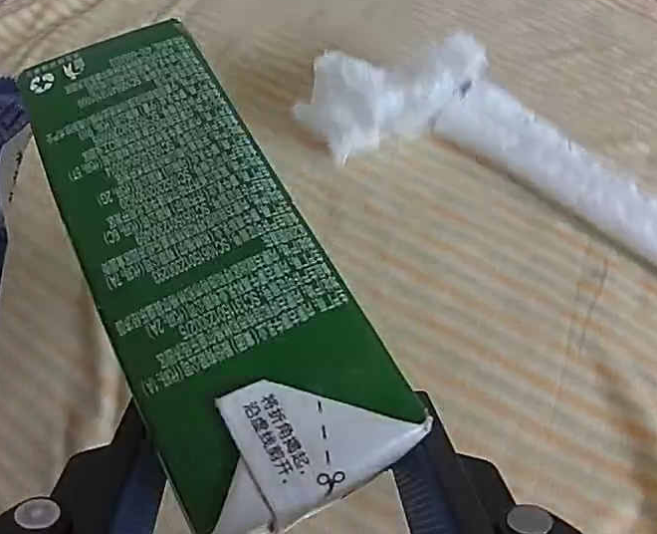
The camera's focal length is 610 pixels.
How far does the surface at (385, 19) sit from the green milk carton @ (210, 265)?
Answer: Roughly 0.293 m.
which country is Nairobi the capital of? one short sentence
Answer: Nairobi is the capital of Kenya.
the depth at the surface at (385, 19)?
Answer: Roughly 0.349 m.
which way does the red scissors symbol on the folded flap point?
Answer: The scissors symbol on the flap is black, not red, and it points along the dashed line.
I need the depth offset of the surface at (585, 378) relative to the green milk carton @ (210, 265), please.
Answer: Roughly 0.130 m.
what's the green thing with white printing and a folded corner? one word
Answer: Carton
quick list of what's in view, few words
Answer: Green carton, white crinkled plastic, striped cloth, gripper jaws
